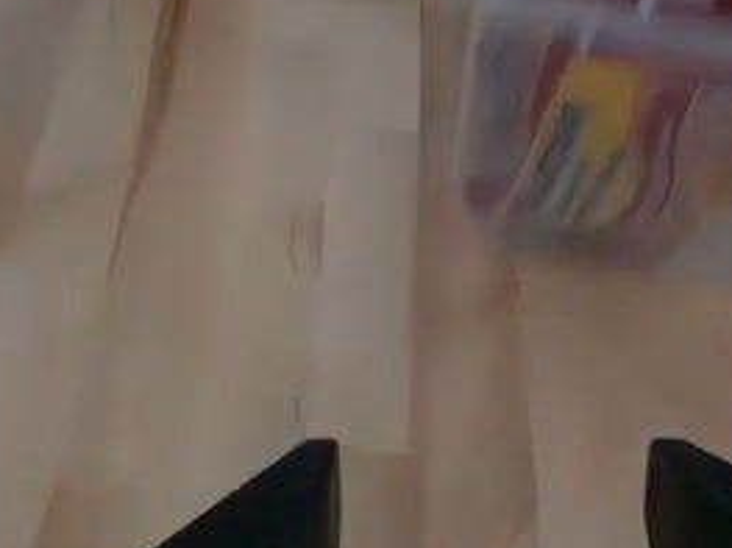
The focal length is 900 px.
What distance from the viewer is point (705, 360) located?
0.409m

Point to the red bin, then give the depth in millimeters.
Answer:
(683, 57), 324 millimeters

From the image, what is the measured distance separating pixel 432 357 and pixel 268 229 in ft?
0.331

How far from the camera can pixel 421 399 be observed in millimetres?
380

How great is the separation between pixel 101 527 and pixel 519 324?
19.8 cm

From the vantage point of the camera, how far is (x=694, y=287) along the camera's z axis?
1.428 ft

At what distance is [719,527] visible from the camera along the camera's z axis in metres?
0.081

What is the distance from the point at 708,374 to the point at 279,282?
7.89 inches

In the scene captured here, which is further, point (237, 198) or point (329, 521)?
point (237, 198)

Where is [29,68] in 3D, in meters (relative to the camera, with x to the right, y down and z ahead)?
(-0.172, -0.105, 0.480)

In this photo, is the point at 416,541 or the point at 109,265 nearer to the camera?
the point at 416,541

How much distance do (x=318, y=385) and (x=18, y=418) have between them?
0.118 metres

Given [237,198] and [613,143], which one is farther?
[237,198]

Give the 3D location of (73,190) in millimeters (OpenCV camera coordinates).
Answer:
(-135, -38, 432)

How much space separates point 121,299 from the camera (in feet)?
1.299

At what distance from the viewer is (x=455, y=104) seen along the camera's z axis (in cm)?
49.9

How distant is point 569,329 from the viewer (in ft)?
1.348

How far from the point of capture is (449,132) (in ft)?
1.589
